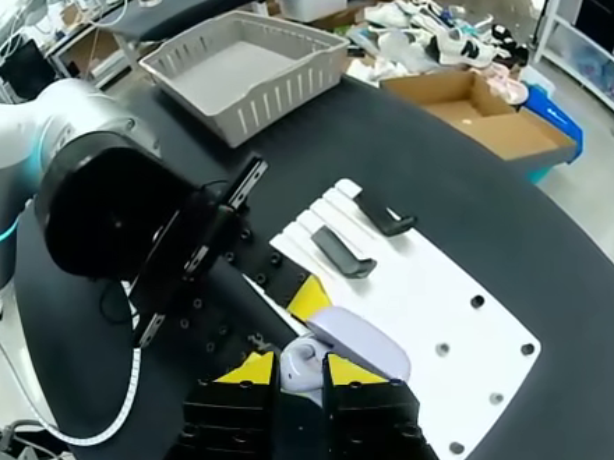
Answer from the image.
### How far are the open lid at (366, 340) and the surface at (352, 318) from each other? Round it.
roughly 1 centimeter

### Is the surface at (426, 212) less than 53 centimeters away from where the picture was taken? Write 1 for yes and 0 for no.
1

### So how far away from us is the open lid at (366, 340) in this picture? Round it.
Somewhere near 10 centimeters.

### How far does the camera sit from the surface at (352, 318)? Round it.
Looks like 11 centimeters.

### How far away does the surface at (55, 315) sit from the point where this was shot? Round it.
I'd say 30 centimeters.

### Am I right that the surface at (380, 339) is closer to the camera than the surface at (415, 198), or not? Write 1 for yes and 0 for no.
1

